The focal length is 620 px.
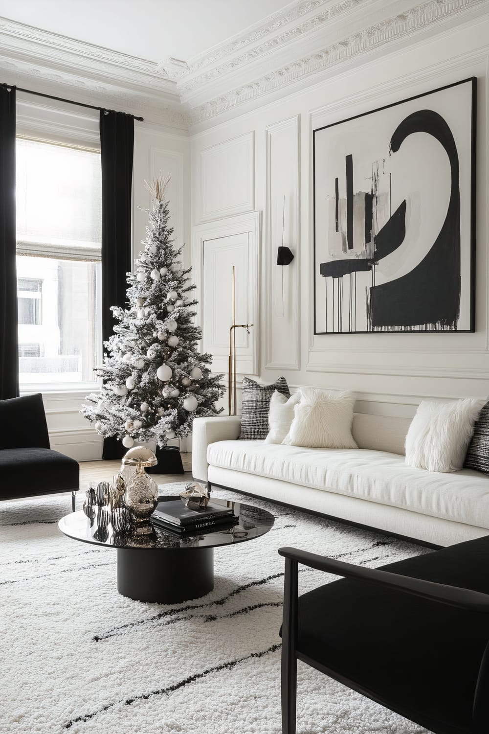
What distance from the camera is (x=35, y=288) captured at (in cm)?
606

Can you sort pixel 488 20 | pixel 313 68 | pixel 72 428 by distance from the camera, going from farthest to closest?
pixel 72 428 → pixel 313 68 → pixel 488 20

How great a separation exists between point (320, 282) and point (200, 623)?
3.31 meters

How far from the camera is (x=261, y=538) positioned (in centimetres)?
369

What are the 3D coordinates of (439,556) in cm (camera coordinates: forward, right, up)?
(203, 64, -62)

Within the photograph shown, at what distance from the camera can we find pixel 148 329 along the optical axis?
17.7 ft

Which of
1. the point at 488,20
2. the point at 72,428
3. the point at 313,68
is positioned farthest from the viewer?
the point at 72,428

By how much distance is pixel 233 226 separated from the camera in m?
6.13

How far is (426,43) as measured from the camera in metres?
4.39

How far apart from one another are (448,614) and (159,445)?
407 cm

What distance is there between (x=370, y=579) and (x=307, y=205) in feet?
14.3

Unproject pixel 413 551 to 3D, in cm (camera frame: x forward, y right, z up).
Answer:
(345, 94, -103)

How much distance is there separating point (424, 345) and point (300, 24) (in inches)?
105

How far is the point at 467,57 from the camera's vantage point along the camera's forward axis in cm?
413

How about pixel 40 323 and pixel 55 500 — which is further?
pixel 40 323

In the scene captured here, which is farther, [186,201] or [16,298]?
[186,201]

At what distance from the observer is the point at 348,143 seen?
4941 mm

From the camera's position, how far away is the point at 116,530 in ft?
8.96

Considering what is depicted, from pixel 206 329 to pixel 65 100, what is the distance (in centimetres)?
259

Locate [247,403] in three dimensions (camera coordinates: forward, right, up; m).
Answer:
(5.06, 0.02, -0.30)

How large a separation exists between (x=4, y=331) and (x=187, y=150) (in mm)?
2837

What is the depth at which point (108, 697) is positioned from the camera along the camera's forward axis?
77.2 inches

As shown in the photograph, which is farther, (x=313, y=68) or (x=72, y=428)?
(x=72, y=428)
